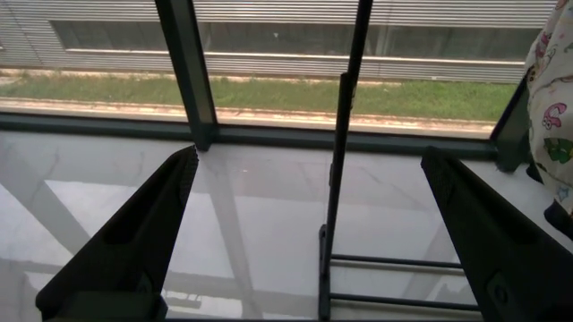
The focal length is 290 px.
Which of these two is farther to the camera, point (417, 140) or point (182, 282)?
point (417, 140)

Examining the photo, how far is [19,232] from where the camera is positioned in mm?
957

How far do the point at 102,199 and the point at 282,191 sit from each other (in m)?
0.66

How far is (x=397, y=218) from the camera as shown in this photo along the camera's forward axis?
1035mm

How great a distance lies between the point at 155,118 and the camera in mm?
1311

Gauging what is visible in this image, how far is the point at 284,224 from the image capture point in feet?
3.33

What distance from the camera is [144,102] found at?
1.32 meters

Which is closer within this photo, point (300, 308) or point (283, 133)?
point (300, 308)

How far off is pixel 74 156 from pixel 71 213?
0.32 metres

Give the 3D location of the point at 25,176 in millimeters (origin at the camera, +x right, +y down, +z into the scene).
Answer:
(-1014, 60, 1137)

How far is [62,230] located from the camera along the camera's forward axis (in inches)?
38.01

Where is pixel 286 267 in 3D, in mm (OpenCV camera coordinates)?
(7, 330, 904)

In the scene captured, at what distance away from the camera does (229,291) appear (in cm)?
84.9

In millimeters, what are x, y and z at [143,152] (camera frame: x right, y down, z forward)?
(-600, -38, 1242)

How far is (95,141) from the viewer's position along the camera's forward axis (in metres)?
1.29

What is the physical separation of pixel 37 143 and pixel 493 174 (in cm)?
190.9

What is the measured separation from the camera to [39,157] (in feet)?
3.98

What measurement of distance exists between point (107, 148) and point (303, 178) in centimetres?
85.4

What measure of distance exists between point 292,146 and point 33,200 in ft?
3.25

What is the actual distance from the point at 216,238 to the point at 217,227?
1.66 inches
